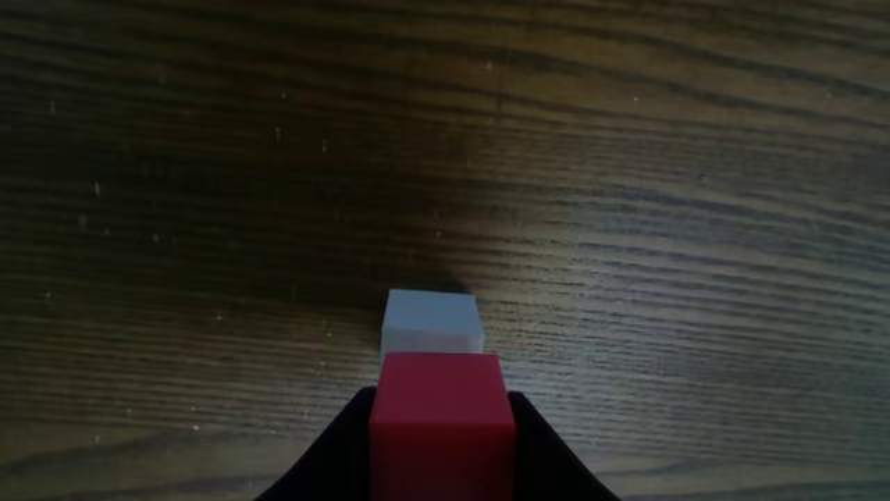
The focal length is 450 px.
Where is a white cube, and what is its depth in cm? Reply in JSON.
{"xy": [433, 323], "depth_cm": 11.4}
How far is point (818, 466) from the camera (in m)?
0.16
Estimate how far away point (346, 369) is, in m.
0.14
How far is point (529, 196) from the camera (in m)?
0.13
